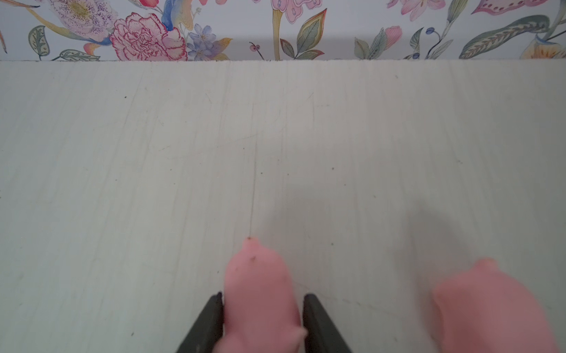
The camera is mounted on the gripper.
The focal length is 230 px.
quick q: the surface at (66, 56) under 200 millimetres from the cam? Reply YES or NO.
NO

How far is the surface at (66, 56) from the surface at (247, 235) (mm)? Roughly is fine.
634 millimetres

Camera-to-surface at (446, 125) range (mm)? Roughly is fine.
148 millimetres

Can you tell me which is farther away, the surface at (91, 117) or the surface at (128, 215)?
the surface at (91, 117)

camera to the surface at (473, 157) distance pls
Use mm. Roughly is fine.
139 millimetres

